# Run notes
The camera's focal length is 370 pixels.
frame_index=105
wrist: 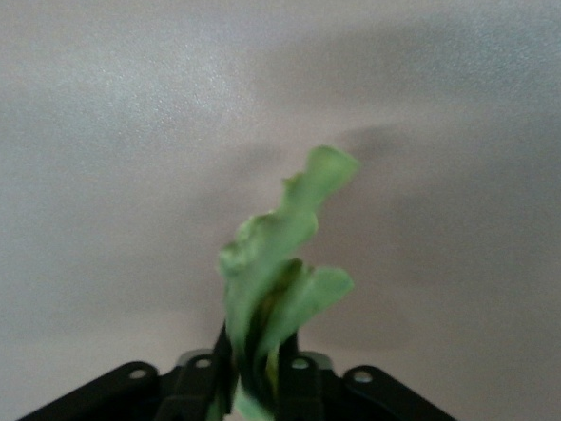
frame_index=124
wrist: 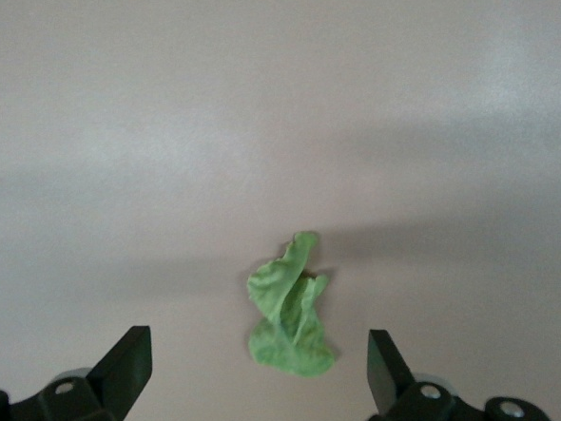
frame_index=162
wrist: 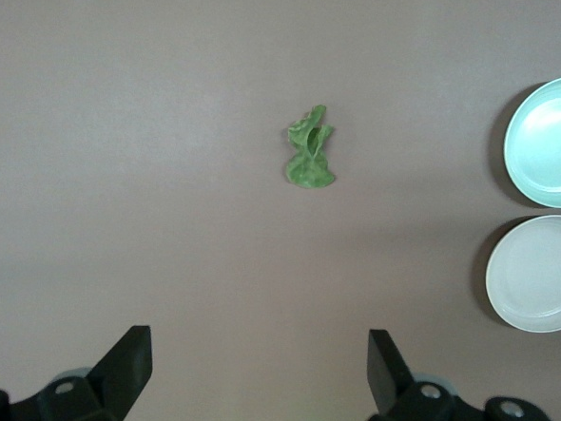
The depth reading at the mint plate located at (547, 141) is 22.2 inches.
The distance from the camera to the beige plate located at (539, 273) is 23.8 inches.
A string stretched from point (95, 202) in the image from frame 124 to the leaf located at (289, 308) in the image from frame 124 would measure 7.5 inches.
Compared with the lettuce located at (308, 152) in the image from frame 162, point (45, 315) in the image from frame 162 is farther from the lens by 3.8 inches.
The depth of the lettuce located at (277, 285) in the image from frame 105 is 5.5 inches.
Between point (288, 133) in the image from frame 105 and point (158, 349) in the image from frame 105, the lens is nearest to point (288, 133) in the image from frame 105.
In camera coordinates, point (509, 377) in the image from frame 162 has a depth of 25.3 inches.
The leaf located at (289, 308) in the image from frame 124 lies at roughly 11.7 inches from the camera.
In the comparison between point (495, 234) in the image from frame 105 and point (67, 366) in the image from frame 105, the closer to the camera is point (495, 234) in the image from frame 105.
